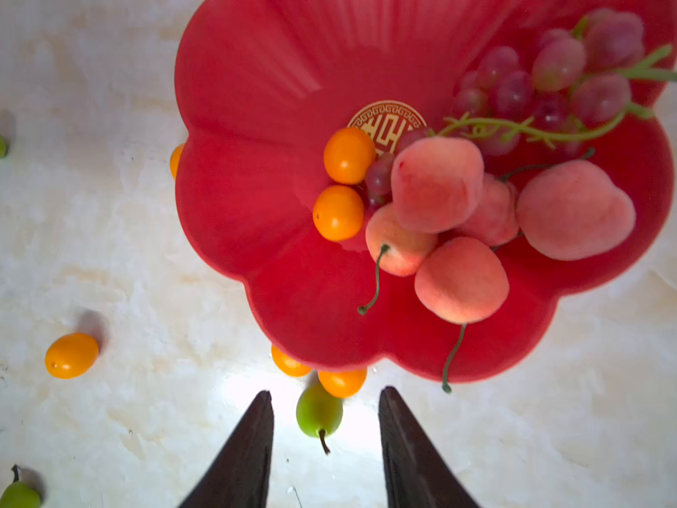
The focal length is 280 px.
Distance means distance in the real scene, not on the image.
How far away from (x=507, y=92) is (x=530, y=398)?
17.5cm

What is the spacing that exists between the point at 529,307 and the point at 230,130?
0.19 metres

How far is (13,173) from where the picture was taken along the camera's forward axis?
23.9 centimetres

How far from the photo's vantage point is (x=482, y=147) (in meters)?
0.14

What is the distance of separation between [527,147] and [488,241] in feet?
0.15

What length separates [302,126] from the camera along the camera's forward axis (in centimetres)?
19.7

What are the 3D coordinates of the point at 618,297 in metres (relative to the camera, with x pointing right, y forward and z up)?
(0.170, 0.183, -0.024)

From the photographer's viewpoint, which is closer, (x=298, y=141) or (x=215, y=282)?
(x=298, y=141)

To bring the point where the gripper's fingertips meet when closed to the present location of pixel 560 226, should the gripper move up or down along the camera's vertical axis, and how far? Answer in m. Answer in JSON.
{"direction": "up", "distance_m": 0.058}

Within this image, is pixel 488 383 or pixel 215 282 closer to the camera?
pixel 488 383

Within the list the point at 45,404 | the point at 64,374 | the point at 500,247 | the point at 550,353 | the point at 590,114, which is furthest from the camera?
the point at 45,404

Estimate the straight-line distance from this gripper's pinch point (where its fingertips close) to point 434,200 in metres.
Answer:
0.09

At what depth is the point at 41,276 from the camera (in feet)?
0.80

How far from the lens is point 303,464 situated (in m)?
0.22

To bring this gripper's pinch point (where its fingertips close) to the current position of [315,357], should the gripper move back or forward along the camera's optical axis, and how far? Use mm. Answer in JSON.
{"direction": "forward", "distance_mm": 62}

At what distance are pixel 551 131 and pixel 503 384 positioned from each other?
14.7 cm

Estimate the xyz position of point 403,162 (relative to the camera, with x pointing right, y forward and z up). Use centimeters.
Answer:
(2.9, 13.0, 3.9)

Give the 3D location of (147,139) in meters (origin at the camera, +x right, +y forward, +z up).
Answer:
(-0.154, 0.219, 0.086)

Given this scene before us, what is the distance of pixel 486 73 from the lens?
0.14 meters

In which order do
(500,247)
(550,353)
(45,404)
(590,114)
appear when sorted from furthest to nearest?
(45,404)
(550,353)
(500,247)
(590,114)

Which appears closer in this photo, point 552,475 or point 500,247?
point 500,247

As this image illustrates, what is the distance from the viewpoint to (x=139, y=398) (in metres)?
0.24

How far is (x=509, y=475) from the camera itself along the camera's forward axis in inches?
7.86

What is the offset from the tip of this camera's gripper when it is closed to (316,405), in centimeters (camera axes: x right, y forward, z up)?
(-0.9, 9.3, -4.6)

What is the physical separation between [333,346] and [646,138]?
0.17 metres

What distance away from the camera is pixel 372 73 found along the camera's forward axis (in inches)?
7.48

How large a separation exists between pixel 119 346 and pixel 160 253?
0.279ft
